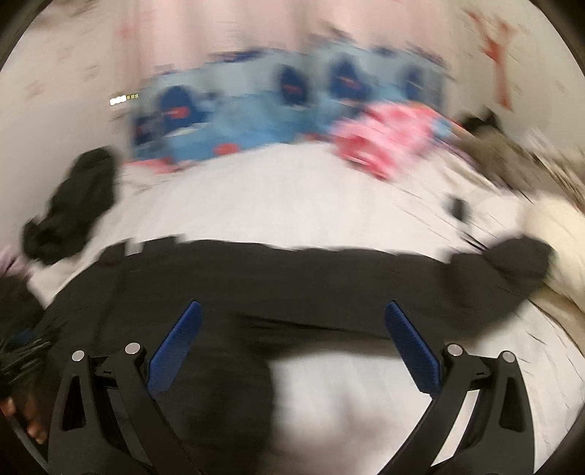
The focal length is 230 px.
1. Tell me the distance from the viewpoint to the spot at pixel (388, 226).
421mm
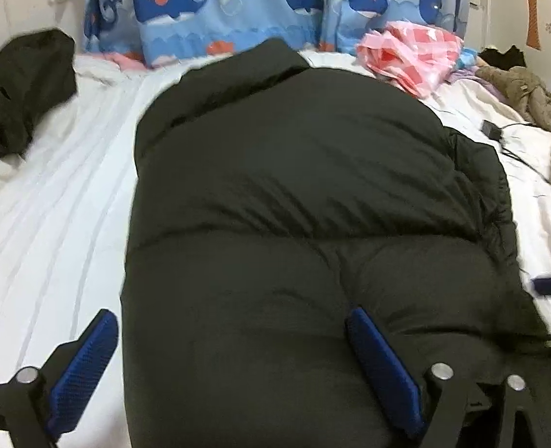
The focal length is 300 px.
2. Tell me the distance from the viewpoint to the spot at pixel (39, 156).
507mm
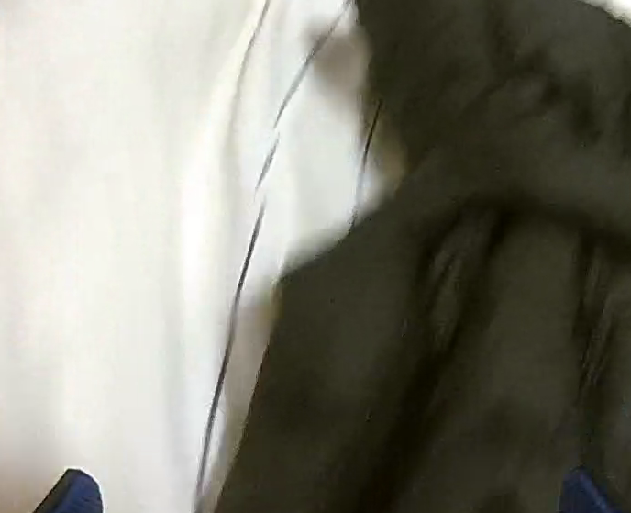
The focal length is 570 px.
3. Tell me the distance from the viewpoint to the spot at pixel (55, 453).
114mm
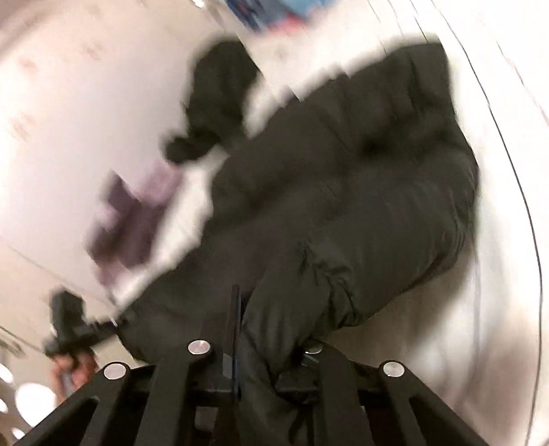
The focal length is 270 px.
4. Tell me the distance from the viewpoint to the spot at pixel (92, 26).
905mm
